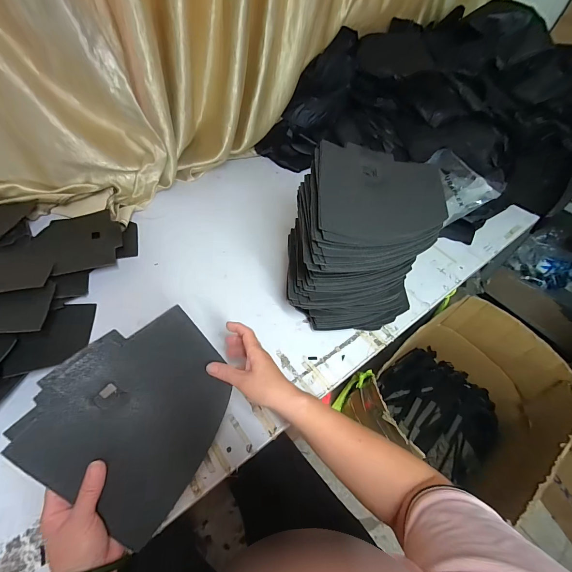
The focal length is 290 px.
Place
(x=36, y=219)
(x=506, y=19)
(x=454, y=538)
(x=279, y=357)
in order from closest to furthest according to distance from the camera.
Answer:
(x=454, y=538)
(x=279, y=357)
(x=36, y=219)
(x=506, y=19)

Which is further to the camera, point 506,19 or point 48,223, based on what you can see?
point 506,19

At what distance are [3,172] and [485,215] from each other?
131.2 centimetres

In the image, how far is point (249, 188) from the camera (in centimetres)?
92.3

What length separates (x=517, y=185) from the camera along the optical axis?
0.980 metres

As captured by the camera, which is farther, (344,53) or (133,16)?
(344,53)

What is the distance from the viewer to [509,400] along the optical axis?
1.068 meters

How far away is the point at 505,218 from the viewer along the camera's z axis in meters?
0.906

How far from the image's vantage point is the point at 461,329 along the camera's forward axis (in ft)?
3.705

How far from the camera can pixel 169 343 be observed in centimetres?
38.5

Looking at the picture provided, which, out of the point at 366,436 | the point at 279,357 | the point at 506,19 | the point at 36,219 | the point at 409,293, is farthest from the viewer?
the point at 506,19

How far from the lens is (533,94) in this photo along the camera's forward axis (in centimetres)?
94.3

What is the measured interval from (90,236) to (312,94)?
0.882 meters

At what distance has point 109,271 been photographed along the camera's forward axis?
68.2cm

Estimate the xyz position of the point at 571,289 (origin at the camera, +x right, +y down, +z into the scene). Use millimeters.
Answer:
(1397, 15, 1410)

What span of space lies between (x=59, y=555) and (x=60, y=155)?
764mm

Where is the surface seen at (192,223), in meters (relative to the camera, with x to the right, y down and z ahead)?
(-0.263, -0.176, 0.809)

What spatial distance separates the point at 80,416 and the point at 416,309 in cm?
64.3

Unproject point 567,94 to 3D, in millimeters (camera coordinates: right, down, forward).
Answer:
(931, -634, 951)

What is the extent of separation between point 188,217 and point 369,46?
888 millimetres

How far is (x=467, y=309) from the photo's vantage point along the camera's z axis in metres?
1.040

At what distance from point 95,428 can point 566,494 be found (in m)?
1.463

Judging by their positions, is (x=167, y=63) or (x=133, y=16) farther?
(x=167, y=63)
